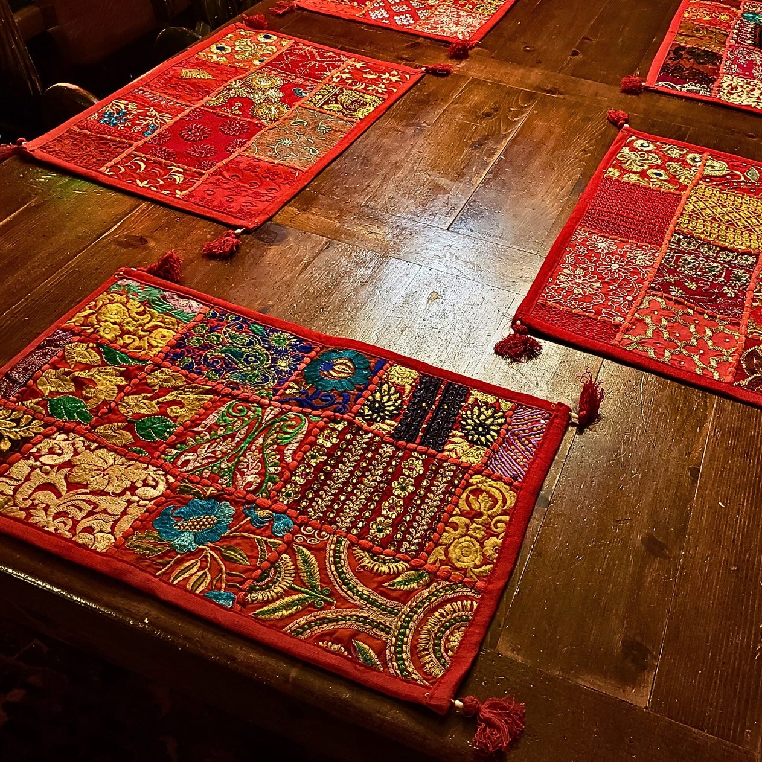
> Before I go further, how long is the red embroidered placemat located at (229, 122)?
~0.49 meters
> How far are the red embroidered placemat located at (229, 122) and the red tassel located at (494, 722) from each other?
~0.83 meters
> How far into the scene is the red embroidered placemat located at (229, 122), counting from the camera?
~1.48 meters
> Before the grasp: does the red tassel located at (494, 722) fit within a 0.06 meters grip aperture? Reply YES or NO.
YES
